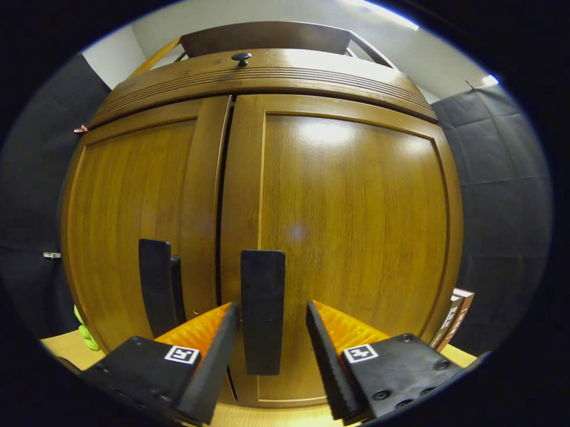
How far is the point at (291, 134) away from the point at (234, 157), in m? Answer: approx 0.059 meters
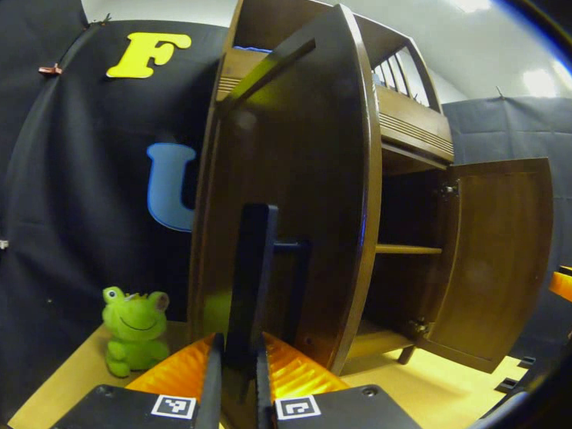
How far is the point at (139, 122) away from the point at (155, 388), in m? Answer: approx 0.833 meters
